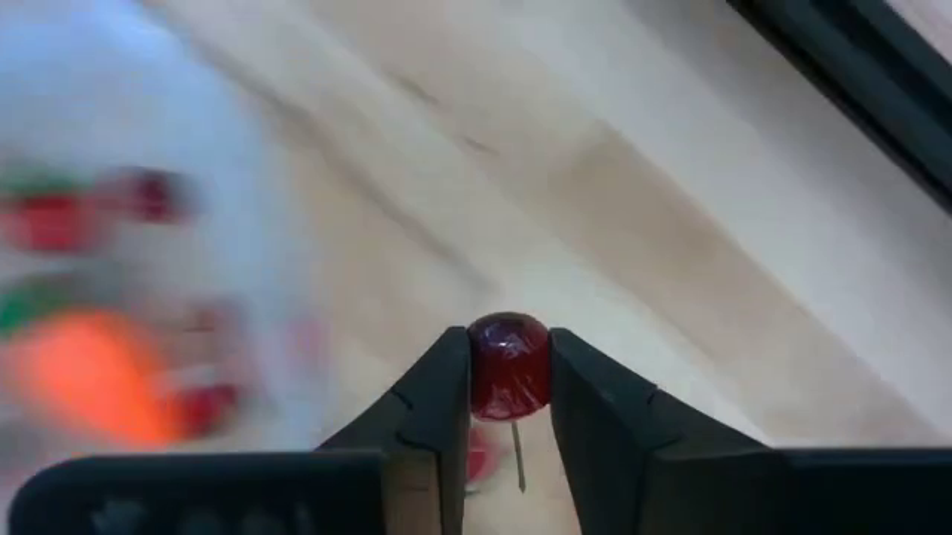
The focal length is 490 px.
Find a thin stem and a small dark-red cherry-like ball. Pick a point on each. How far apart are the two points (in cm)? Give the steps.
Thin stem: pixel (518, 451), depth ≈ 20.4 cm
Small dark-red cherry-like ball: pixel (507, 364), depth ≈ 9.5 cm
Gap in the image plane ≈ 5.9 cm
Depth gap = 20.4 − 9.5 = 10.9 cm
Straight-line distance = √(gap in the image plane² + depth gap²) = √(5.9² + 10.9²) = 12.4 cm
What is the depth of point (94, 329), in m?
0.198
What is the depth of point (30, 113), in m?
0.198
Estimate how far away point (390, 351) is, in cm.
20.1
